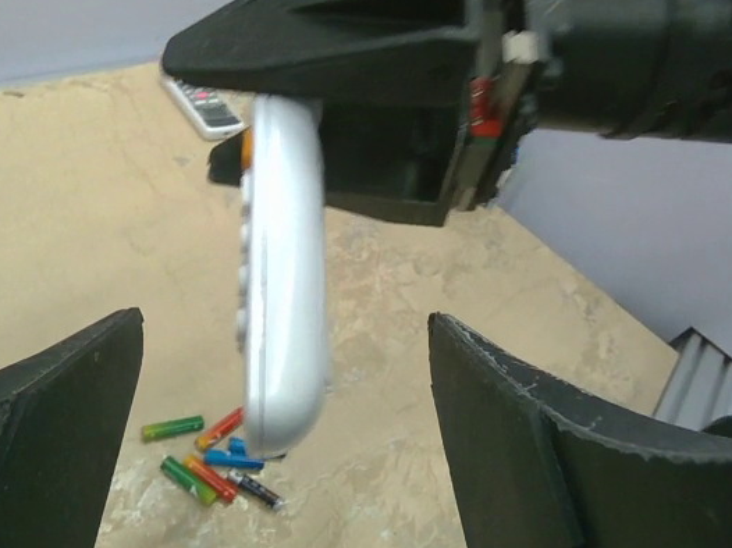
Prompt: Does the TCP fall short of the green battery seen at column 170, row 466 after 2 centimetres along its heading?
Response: yes

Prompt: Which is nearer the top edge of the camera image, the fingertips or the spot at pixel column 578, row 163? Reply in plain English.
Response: The spot at pixel column 578, row 163 is closer to the top edge than the fingertips.

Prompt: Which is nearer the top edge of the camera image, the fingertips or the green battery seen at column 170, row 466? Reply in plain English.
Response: The fingertips are closer to the top edge than the green battery seen at column 170, row 466.

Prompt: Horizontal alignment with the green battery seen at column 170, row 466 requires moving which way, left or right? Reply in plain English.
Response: To center on the green battery seen at column 170, row 466, the arm must translate left.

